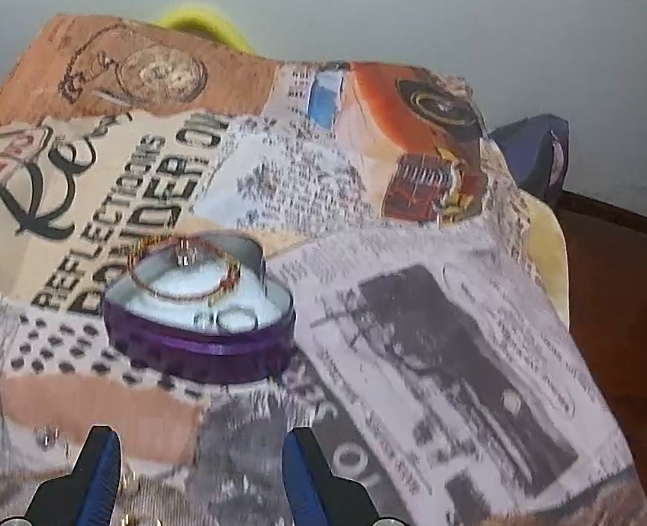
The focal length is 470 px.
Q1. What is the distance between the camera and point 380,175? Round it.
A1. 45 centimetres

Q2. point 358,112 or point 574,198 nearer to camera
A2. point 358,112

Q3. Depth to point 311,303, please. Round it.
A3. 28 centimetres

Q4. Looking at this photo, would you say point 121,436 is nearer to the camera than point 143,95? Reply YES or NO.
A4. YES

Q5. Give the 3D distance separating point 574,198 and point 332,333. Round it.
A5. 179 centimetres

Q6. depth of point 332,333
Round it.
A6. 27 centimetres

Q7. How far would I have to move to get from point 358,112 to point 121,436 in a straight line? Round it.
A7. 59 centimetres

